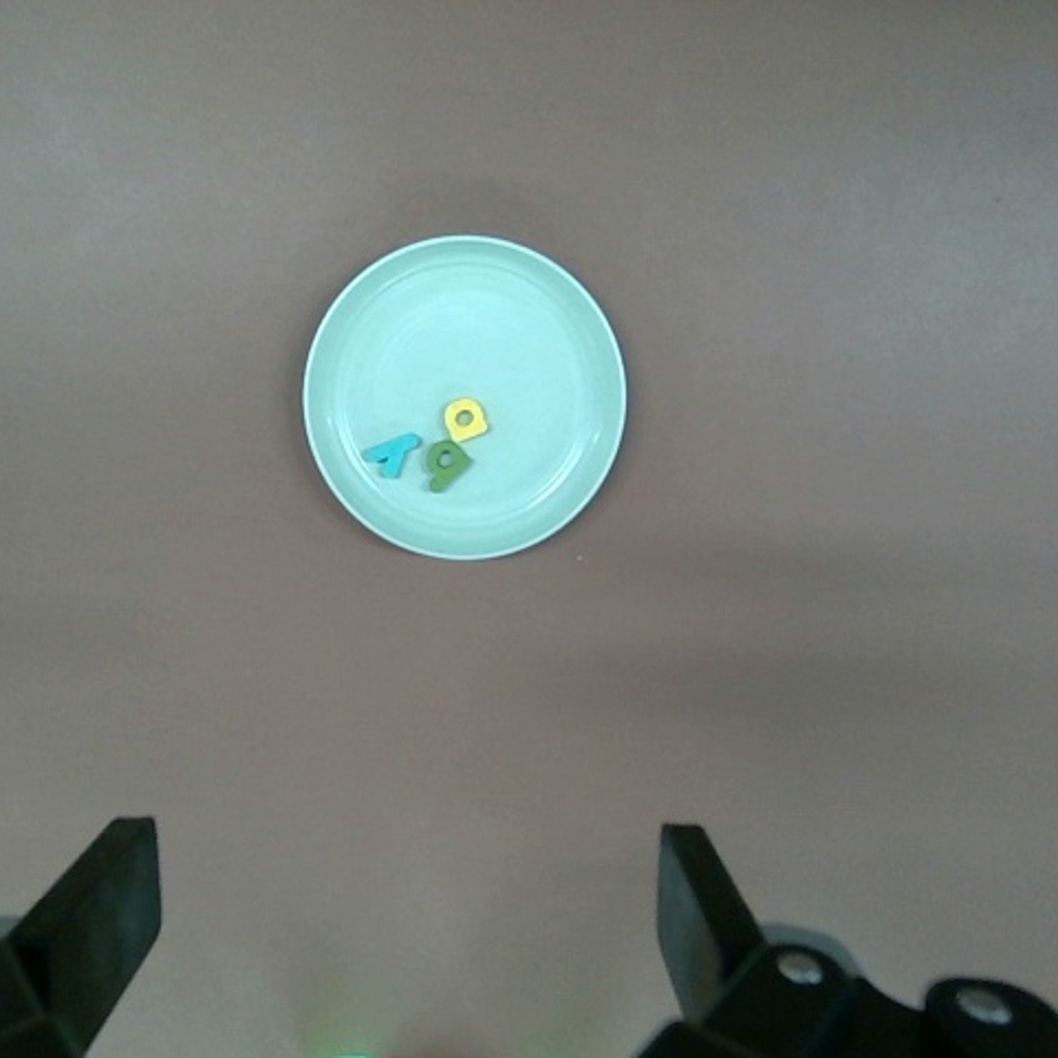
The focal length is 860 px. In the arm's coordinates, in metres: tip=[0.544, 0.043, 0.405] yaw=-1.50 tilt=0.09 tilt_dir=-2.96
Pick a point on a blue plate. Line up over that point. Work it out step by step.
Blue plate: pixel (455, 318)
Spot straight below the gripper: (443, 499)
Error right in the picture ≈ 0.009 m
Error up in the picture ≈ 0.115 m
Picture right, in the arm's axes = (cos(yaw), sin(yaw)) = (cos(-1.50), sin(-1.50)) = (0.071, -0.997)
Picture up, in the arm's axes = (-sin(yaw), cos(yaw)) = (0.997, 0.071)
Move = error right × picture right + error up × picture up = 0.009 × (0.071, -0.997) + 0.115 × (0.997, 0.071) = (0.115, -0.001) m
Target = tip + move = (0.544, 0.043) + (0.115, -0.001) = (0.659, 0.042) m
Length of the move = √(0.115² + (-0.001)²) = 0.115 m
Already lined up (within 0.02 m)? 0.115 ≥ 0.02, so no
